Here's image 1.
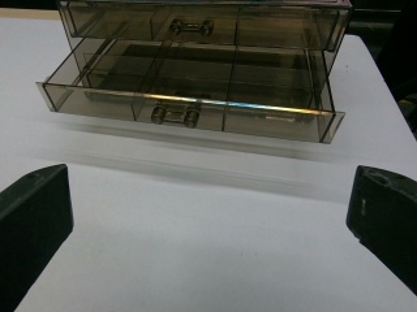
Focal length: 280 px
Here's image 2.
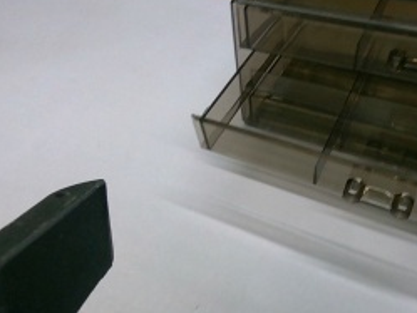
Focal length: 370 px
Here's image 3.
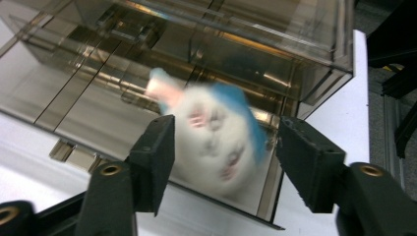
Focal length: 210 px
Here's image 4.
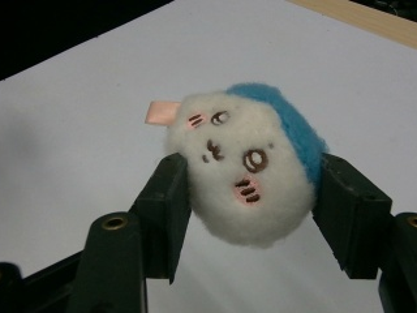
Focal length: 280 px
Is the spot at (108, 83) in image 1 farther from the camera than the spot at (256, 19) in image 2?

yep

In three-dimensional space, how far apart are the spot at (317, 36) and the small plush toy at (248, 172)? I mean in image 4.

34.1 centimetres

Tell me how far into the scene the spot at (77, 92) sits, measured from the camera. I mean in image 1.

21.5 centimetres

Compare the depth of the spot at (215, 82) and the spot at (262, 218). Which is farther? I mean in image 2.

the spot at (215, 82)

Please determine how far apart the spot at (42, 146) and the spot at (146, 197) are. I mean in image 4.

26.6 centimetres

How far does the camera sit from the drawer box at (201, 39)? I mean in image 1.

23.4 centimetres

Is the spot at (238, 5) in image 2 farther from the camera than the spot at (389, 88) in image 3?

nope

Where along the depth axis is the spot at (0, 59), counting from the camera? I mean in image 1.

36.3 centimetres

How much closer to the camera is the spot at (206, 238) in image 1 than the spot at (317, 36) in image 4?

15.1 centimetres

